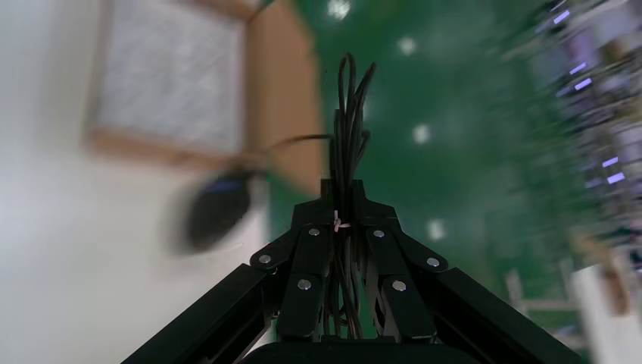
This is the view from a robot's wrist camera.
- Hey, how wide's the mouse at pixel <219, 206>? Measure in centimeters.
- I'd say 6.0 cm.
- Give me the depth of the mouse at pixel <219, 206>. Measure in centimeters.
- The camera is 40.3 cm from the mouse at pixel <219, 206>.
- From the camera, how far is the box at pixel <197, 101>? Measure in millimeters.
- Estimated at 414 mm.
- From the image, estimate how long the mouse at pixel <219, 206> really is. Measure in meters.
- Around 0.117 m, longest side.
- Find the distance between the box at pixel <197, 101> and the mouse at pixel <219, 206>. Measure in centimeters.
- About 13.5 cm.
